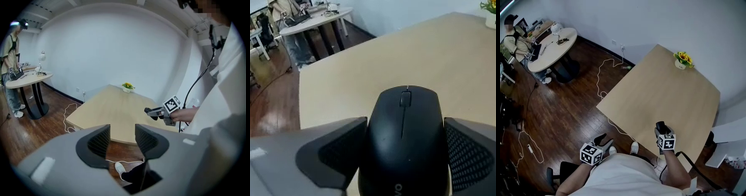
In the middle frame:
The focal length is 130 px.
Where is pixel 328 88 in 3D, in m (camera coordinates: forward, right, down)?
(0.367, -0.125, -0.021)

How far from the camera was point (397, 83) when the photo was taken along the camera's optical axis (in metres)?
0.313

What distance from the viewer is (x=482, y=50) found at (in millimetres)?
297

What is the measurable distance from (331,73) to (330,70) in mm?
26

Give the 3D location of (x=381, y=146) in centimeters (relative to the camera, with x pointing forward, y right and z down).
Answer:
(8.4, 0.4, 3.2)

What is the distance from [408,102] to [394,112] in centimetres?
1.4

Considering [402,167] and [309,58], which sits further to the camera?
[309,58]

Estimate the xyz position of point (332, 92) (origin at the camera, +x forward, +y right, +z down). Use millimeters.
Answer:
(353, -108, -12)

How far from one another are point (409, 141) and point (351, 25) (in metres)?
3.992

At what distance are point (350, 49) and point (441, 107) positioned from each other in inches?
16.84

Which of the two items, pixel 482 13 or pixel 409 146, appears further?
pixel 482 13

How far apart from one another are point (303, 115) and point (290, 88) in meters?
1.907

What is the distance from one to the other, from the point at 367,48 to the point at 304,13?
1.833 m

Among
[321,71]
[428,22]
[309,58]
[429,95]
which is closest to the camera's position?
[429,95]

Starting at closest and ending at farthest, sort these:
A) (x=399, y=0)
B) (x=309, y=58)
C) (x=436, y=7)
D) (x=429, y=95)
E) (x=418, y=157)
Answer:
(x=418, y=157), (x=429, y=95), (x=436, y=7), (x=399, y=0), (x=309, y=58)

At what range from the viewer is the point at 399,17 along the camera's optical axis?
1.283 metres

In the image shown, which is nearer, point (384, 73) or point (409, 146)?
point (409, 146)

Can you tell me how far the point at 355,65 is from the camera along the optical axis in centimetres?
41.8

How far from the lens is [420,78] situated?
30.2 centimetres

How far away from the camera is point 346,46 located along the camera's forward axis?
8.143ft

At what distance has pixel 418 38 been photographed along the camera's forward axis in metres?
0.451

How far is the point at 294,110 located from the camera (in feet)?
5.082

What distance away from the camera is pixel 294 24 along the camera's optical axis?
1394 mm
